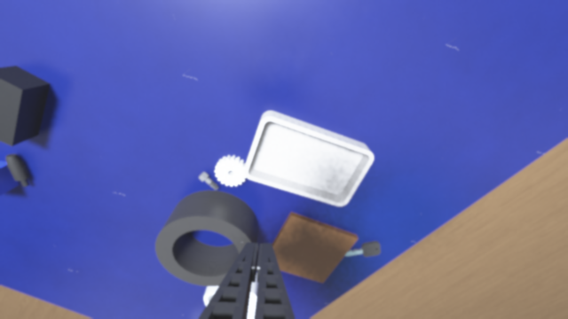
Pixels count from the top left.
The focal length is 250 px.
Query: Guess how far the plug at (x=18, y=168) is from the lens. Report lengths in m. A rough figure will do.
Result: 0.27 metres
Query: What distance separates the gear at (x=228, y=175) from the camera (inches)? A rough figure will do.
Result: 11 inches
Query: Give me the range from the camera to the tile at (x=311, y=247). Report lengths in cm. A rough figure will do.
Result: 34 centimetres
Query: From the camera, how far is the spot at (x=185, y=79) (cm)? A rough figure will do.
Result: 24 centimetres
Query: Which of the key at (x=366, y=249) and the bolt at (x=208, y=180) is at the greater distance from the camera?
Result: the key
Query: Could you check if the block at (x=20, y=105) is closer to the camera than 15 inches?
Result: yep
